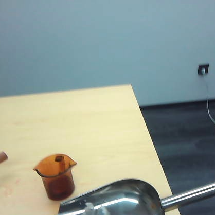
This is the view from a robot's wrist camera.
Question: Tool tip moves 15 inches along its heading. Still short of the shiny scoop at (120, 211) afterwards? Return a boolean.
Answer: false

